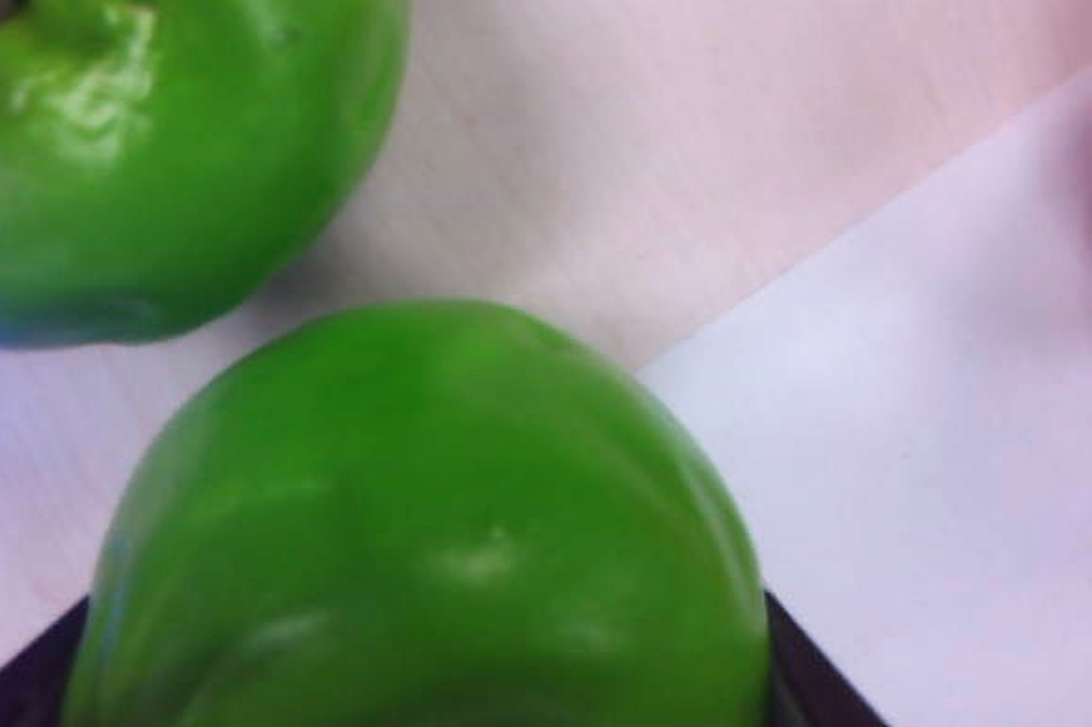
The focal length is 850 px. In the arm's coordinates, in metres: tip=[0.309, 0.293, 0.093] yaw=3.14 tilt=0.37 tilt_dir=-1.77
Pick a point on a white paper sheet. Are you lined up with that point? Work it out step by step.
White paper sheet: at (891, 405)
Spot straight below the gripper: (438, 421)
Gap right in the image ≈ 0.083 m
Gap up in the image ≈ 0.003 m
Image right, in the arm's axes = (cos(yaw), sin(yaw)) = (cos(3.14), sin(3.14)) = (-1.000, 0.002)
Image up, in the arm's axes = (-sin(yaw), cos(yaw)) = (-0.002, -1.000)
Move = gap right · image right + gap up · image up = 0.083 · (-1.000, 0.002) + 0.003 · (-0.002, -1.000) = (-0.083, -0.003) m
New position = tip + move = (0.309, 0.293) + (-0.083, -0.003) = (0.226, 0.290) m
Distance to move = √((-0.083)² + (-0.003)²) = 0.083 m
Lined up (within 0.02 m)? 0.083 ≥ 0.02, so no
